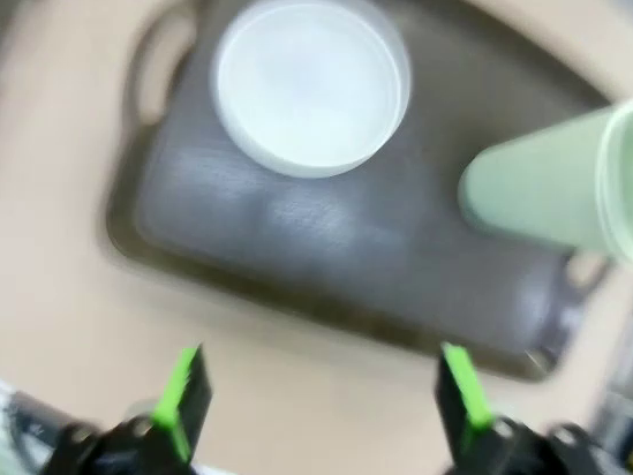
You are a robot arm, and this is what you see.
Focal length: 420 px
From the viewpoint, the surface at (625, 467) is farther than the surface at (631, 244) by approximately 1.127 m.
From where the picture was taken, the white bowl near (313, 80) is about 0.278 m away.
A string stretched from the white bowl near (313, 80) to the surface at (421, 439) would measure 0.312 m.
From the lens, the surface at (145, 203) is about 0.283 m away.
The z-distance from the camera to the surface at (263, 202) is 0.294 m.
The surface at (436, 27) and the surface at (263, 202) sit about 0.202 m from each other.
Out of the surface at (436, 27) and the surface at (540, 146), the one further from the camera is the surface at (436, 27).
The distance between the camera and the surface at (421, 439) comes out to 0.336 m.
